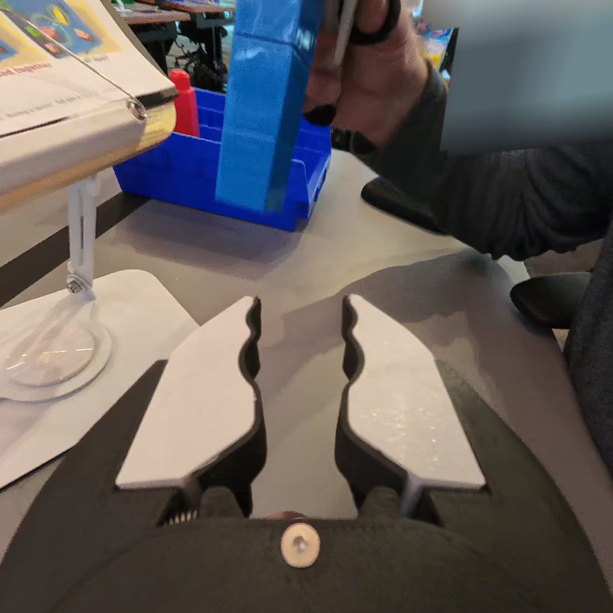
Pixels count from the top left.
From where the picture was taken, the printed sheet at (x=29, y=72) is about 174 millimeters away.
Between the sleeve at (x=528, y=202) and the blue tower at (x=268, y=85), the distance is 350 millimeters.
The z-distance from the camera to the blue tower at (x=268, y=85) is 156 millimeters.
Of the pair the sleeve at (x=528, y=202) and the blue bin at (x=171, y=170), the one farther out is the blue bin.
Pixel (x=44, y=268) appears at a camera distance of 342 millimeters.
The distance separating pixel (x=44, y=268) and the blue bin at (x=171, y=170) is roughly 197 millimeters.
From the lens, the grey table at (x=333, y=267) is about 421 millimeters away.
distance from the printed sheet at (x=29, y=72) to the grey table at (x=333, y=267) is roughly 316 millimeters
